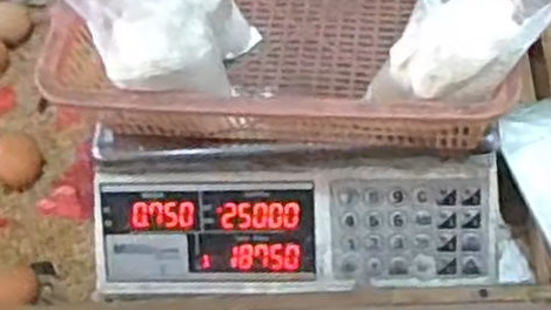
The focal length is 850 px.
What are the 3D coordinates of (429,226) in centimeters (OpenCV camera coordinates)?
(12.4, 5.7, 67.8)

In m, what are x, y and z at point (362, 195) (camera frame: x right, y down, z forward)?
(0.070, 0.032, 0.677)

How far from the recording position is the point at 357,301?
0.65m

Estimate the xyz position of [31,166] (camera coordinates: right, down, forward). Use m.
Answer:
(-0.224, 0.010, 0.810)

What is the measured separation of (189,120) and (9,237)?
9.01 inches

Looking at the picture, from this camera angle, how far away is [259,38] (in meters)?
0.72

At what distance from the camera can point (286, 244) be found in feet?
2.27

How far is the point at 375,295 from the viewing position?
0.64 m

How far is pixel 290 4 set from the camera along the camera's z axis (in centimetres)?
73.5

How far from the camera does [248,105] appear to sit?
57.9cm

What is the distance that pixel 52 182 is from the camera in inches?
31.88

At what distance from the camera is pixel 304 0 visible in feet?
2.41

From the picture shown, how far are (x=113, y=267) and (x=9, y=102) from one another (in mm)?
258

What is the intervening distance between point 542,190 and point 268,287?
23.3 cm

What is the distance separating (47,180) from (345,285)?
0.30 m

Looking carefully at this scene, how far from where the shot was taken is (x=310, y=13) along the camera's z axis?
72.8cm
